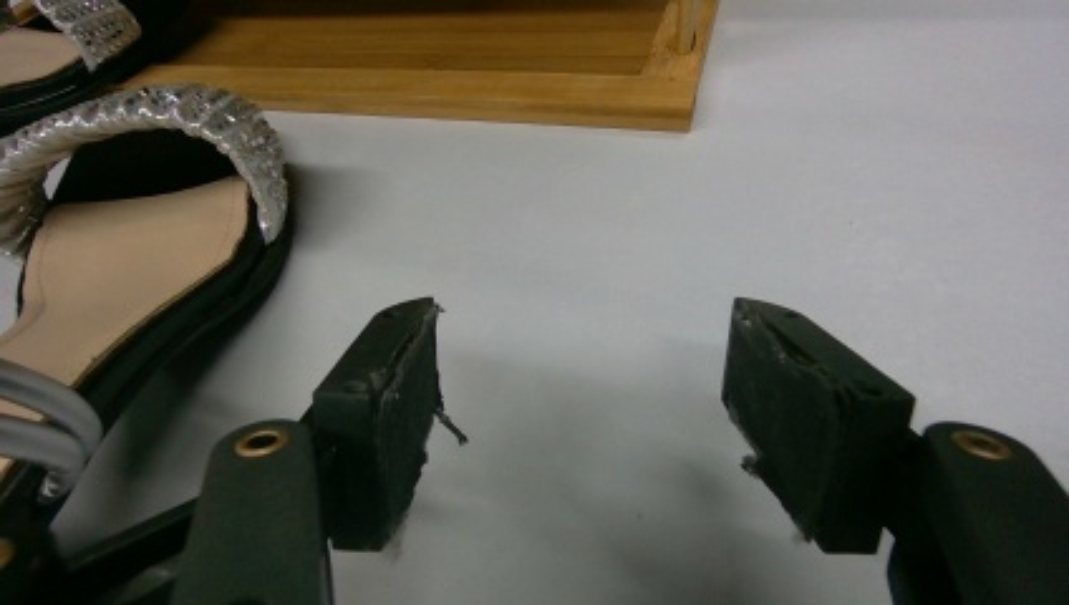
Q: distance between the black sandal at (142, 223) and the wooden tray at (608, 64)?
17.5 cm.

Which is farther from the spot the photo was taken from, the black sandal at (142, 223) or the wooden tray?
The wooden tray.

